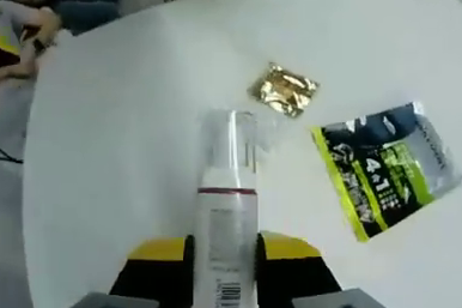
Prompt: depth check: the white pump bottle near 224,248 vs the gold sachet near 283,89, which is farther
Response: The gold sachet

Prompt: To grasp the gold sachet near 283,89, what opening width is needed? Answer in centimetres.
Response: 6.6 centimetres

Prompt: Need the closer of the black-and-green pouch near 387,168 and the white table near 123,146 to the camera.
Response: The black-and-green pouch

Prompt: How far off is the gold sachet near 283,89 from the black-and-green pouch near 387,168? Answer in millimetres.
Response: 143 millimetres

